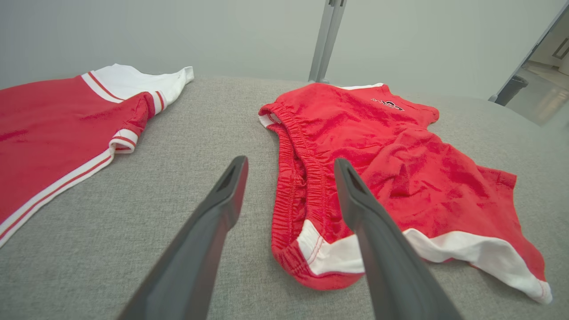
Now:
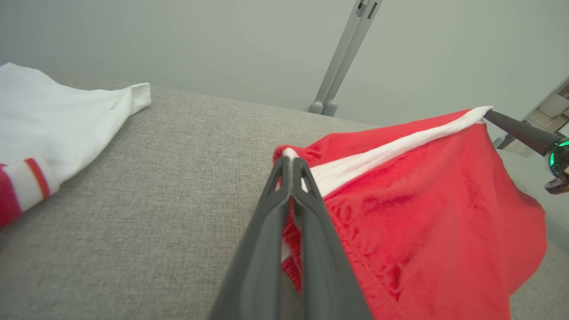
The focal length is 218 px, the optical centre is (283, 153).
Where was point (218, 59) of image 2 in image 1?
[228, 56]
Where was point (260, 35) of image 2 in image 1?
[256, 33]
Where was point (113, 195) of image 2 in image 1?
[188, 112]
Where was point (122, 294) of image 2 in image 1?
[201, 139]
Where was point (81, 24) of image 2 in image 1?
[128, 43]
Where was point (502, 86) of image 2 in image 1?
[480, 46]
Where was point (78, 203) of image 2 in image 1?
[174, 115]
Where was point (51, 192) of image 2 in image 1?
[164, 108]
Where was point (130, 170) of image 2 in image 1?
[192, 105]
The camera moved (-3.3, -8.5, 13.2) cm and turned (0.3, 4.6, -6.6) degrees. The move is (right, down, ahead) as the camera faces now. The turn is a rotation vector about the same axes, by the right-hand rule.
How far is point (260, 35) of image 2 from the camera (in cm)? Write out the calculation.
Match in image 1: (256, 33)
Lens distortion: small
Without the rotation = (256, 33) rotated by (-0.3, -4.6, 6.6) degrees = (252, 30)
Shift in x = 252 - 260 = -8 px, too small to triangulate
Depth by eye ≈ 44.7 cm
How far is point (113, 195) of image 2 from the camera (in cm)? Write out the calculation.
Match in image 1: (188, 112)
Lens distortion: small
Without the rotation = (188, 112) rotated by (-0.3, -4.6, 6.6) degrees = (172, 100)
Shift in y = 100 - 195 = -95 px
Pixels from centre = 100 - 153 = -53 px
Depth = (focal length · move down - pixels from centre · move ahead) / shift = (218 · (-8.5) - (-53) · 13.2) / (-95) = (-1853 - (-699.6)) / (-95) = -1153.4 / (-95) = 12.1 cm
